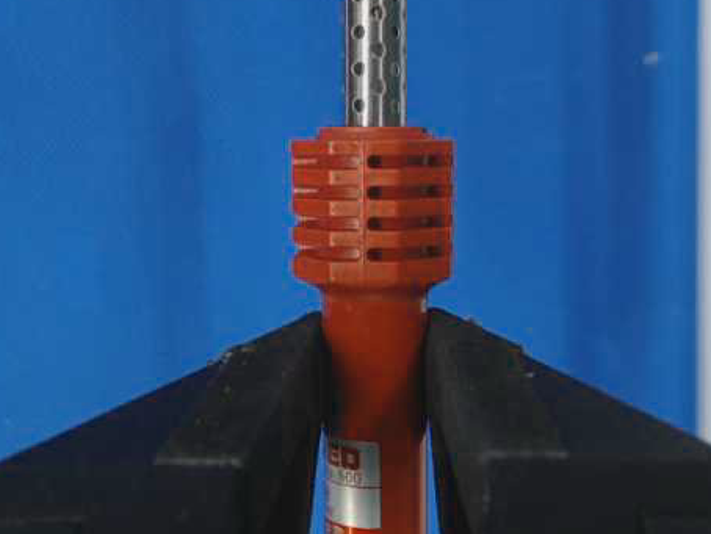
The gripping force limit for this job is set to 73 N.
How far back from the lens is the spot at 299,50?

23.4 cm.

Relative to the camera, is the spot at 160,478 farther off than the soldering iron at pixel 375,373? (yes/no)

No.

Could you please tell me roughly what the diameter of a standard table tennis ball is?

About 40 millimetres

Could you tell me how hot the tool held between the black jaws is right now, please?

I'm afraid I can't tell its temperature from a photo.

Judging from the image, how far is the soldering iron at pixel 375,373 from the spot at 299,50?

10.7 cm.

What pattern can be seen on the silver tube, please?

Rows of small round holes

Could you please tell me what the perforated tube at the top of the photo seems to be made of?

It seems to be made of shiny metal.

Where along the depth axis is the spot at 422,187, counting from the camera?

14.9 cm.

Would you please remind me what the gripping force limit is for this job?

73 N

